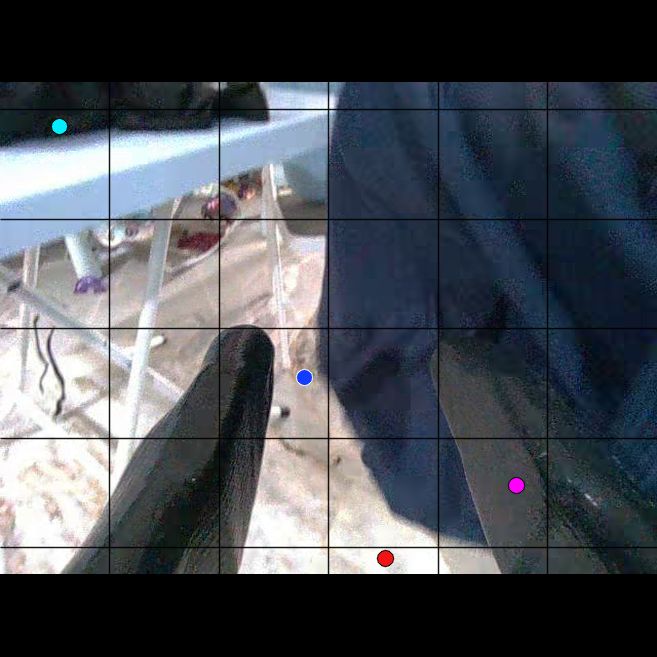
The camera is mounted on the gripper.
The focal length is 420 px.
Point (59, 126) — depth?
roughly 16.5 inches

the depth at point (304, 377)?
roughly 44.7 inches

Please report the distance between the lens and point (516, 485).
roughly 2.5 inches

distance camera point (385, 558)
roughly 31.0 inches

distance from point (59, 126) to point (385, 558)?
roughly 32.5 inches

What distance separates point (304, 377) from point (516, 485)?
roughly 42.6 inches

